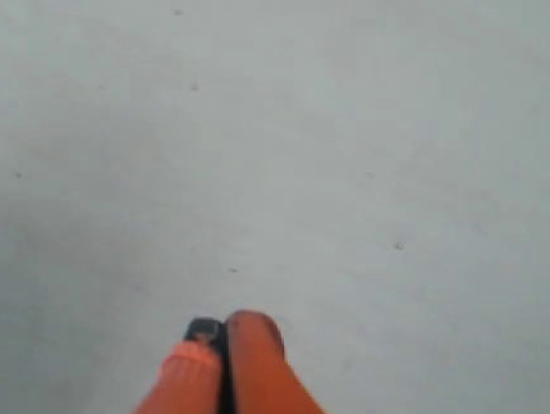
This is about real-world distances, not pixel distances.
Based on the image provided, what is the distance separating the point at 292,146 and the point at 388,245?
0.223ft

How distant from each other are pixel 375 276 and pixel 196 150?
0.11 metres

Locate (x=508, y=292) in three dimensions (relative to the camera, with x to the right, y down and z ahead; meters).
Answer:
(0.116, 0.043, 0.327)

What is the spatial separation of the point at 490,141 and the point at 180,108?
6.12 inches

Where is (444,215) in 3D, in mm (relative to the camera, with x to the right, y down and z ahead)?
(84, 4, 322)

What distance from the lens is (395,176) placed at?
0.32 metres

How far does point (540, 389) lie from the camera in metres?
0.33

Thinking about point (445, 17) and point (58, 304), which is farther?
point (445, 17)

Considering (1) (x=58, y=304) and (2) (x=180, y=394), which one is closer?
(2) (x=180, y=394)

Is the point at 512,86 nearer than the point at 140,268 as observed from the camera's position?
No

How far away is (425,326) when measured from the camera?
320 mm

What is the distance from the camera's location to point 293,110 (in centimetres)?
30.8

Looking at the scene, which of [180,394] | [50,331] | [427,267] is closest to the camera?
[180,394]

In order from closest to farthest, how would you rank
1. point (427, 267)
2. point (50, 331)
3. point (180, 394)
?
point (180, 394) → point (50, 331) → point (427, 267)

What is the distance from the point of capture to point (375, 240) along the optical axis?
316 mm

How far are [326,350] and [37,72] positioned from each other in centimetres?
19.0

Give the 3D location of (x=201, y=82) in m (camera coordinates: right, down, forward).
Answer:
(-0.035, -0.060, 0.300)

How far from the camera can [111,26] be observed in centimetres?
29.3

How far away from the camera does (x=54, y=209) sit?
28.4 centimetres

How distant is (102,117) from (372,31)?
0.14 metres

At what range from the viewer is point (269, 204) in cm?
30.6

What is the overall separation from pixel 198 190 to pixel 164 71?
5.9 cm

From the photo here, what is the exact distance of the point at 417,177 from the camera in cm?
31.9
